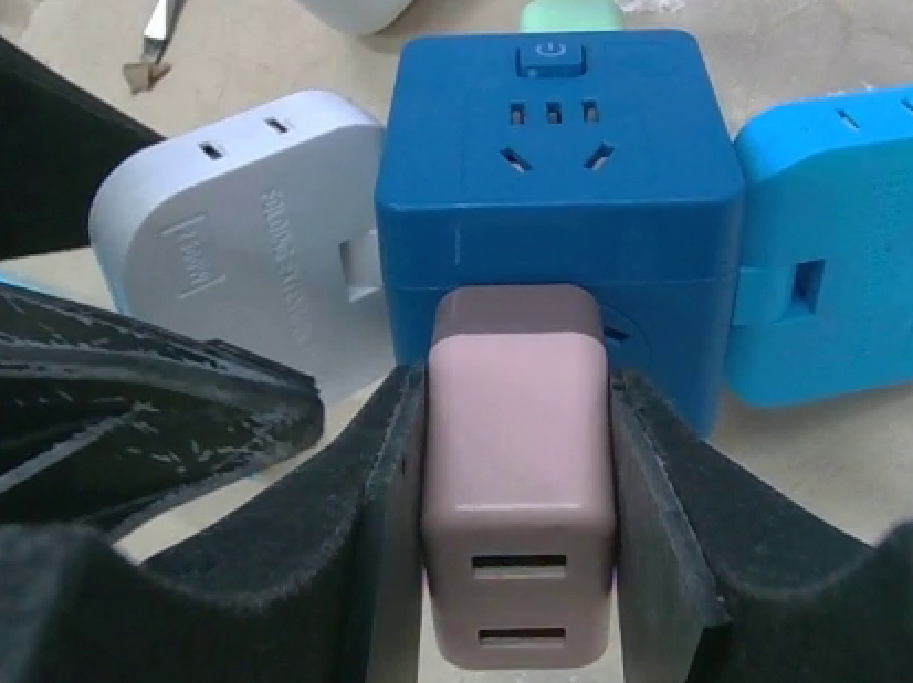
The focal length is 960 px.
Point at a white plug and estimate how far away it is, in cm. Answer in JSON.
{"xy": [233, 211], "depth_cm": 16.1}
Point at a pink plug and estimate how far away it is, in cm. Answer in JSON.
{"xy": [520, 471], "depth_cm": 12.3}
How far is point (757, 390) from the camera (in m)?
0.189
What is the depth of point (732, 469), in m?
0.099
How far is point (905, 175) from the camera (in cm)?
16.4
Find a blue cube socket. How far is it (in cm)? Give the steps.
Pixel: (560, 162)
Endpoints: (379, 182), (740, 239)
Size in the image = sqrt((740 - 379)^2 + (239 - 182)^2) = 365 px
True size: about 5.7 cm
Depth = focal length * true size / size in the image = 960 * 5.7 / 365 = 15.0 cm
